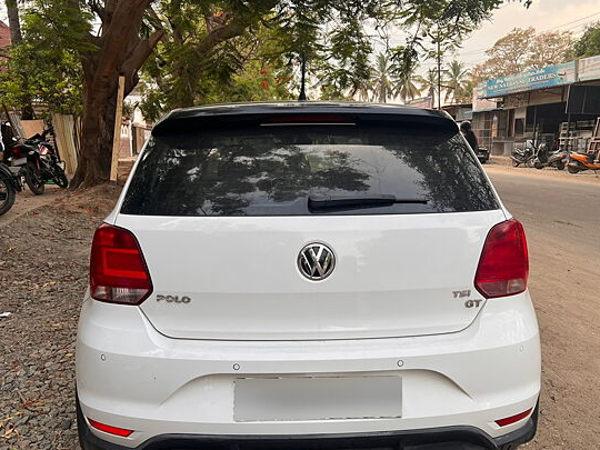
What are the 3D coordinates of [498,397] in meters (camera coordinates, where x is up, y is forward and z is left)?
(-0.60, 1.84, -0.69)

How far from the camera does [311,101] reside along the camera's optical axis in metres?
2.41

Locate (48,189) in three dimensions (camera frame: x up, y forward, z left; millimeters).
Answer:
(740, 10934, 5241)

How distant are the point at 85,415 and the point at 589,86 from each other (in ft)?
90.0

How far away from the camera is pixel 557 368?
10.9 ft

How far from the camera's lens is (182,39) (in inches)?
515

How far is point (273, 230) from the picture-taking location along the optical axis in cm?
177

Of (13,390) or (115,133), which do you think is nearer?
(13,390)

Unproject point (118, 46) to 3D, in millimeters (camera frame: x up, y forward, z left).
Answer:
(3051, 9041, 3102)

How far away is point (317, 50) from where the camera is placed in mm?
10910

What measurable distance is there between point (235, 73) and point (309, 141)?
35.5ft

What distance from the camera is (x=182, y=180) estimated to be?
76.9 inches

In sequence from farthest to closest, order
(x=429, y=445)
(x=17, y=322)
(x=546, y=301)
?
(x=546, y=301)
(x=17, y=322)
(x=429, y=445)

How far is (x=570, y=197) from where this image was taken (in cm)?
1231

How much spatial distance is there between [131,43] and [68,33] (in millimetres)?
2867

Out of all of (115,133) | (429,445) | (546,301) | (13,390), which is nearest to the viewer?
(429,445)

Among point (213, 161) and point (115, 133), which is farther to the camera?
point (115, 133)

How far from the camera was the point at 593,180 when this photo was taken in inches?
674

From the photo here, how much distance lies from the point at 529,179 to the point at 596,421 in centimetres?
1640

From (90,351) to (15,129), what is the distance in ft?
39.6

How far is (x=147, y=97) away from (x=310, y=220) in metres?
14.6

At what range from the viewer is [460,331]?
185cm

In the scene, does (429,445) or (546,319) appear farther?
(546,319)
